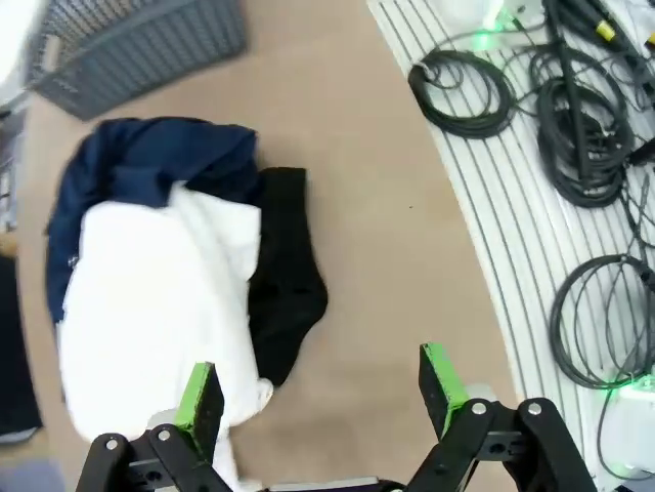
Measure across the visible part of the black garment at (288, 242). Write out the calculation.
Actual size ≈ 19.7 cm
Endpoints: (288, 168), (288, 374)
Size in the image = 374 - 168 = 206 px
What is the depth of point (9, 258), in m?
0.51
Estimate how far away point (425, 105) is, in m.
0.54
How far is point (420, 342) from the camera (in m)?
0.35
